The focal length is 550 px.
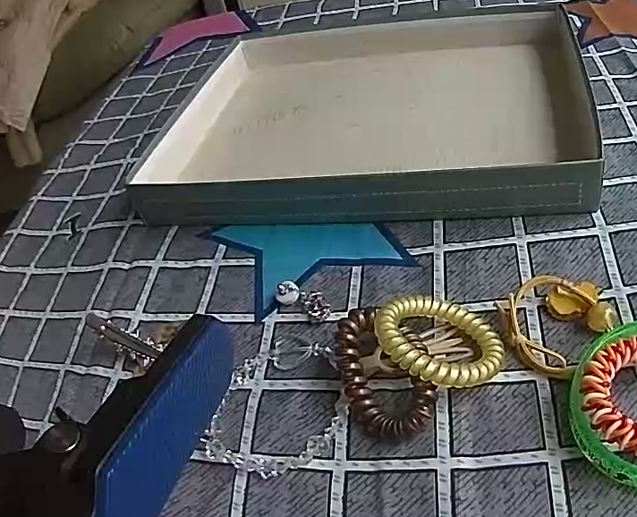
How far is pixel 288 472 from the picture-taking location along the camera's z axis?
0.737 ft

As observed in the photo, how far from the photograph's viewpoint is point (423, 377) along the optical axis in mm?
211

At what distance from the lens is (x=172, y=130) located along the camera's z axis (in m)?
0.40

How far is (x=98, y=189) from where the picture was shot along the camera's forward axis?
0.43 metres

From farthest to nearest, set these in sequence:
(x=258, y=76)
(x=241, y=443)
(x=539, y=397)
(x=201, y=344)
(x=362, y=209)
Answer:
(x=258, y=76), (x=362, y=209), (x=241, y=443), (x=539, y=397), (x=201, y=344)

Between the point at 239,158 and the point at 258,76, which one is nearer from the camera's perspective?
the point at 239,158

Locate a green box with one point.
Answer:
(369, 198)

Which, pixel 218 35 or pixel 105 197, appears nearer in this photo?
pixel 105 197

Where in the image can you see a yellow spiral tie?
[437,341]

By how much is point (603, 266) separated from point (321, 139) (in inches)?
8.32

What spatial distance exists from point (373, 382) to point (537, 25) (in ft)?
1.06

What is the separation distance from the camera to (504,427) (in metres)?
0.21

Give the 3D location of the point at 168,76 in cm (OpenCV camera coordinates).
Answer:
(-16.6, -18.3, 54.9)

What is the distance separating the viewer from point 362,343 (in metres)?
0.25

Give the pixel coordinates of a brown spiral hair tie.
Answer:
(386, 390)

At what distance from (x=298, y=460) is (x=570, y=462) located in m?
0.11

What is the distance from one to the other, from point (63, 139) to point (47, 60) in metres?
0.18

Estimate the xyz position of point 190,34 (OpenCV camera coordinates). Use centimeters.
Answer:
(-16.7, -25.9, 61.9)

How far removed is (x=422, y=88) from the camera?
0.40 m

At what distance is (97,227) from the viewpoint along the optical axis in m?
0.39
